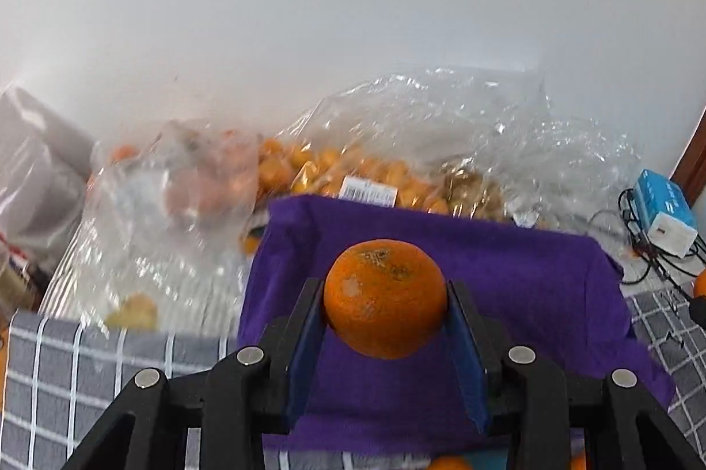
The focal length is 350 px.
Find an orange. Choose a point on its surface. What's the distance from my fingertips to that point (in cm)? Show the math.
Where the fingertips would meet: at (384, 290), depth ≈ 13.1 cm
Orange: at (385, 298), depth ≈ 10.1 cm
Forward = object depth − fingertip depth = 10.1 − 13.1 = -3.0 cm
Right of the fingertips ≈ 0.0 cm
Down from the fingertips ≈ -0.6 cm
Distance = √(forward² + right² + down²) = √((-3.0)² + 0.0² + (-0.6)²) = 3.1 cm
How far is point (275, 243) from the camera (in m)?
0.268
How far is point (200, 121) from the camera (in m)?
0.346
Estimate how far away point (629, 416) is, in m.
0.050
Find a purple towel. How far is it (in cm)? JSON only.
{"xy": [549, 285], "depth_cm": 33.1}
